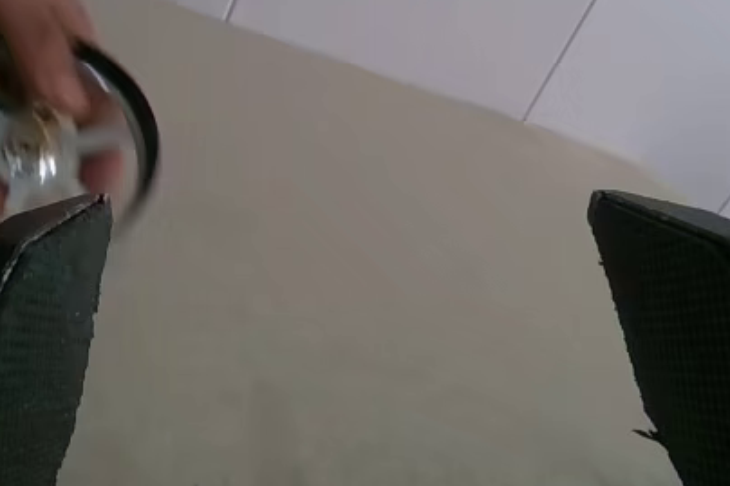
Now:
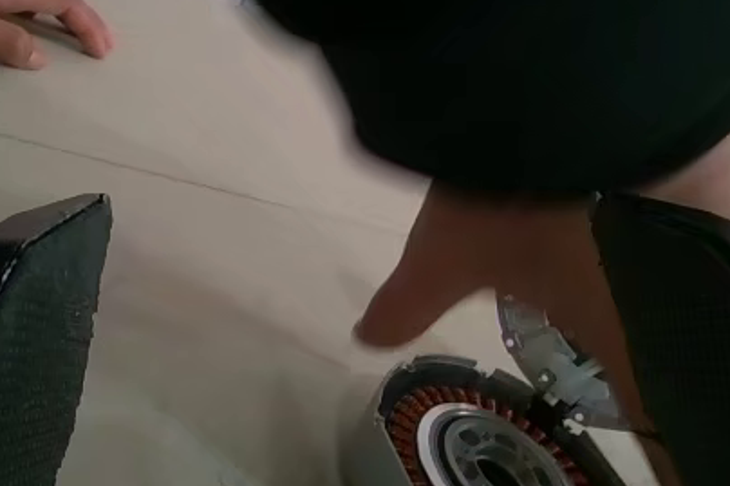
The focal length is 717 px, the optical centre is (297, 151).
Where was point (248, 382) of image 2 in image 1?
[228, 394]
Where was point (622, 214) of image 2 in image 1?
on the gripper
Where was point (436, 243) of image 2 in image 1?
moved
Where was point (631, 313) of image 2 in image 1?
on the gripper
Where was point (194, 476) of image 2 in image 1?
out of view
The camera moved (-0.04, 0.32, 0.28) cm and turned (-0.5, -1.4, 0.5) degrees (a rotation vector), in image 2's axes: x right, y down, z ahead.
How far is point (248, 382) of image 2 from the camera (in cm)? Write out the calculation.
In image 1: (228, 394)
Lens distortion: small
With the camera's turn undone = (228, 394) rotated by (0.5, 1.4, -0.5) degrees = (248, 387)
Disparity in y = 387 - 382 = 5 px, too small to triangulate
Depth ≈ 25.0 cm
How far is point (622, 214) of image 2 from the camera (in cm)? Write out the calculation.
In image 1: it moves with the camera, so can't triangulate
Depth ≈ 9.5 cm
